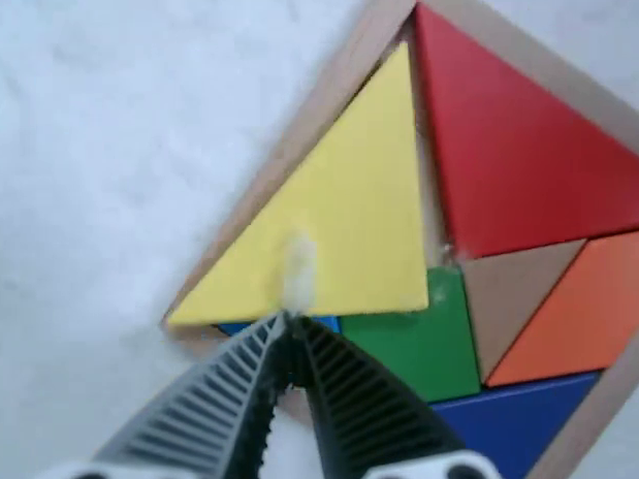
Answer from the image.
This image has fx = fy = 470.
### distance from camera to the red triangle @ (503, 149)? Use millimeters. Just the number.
121

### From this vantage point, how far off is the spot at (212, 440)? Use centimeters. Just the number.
8.6

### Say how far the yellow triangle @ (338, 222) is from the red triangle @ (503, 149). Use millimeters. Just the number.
46

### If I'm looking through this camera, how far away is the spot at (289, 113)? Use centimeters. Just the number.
12.3

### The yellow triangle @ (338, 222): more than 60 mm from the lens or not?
yep

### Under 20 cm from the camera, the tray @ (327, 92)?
yep

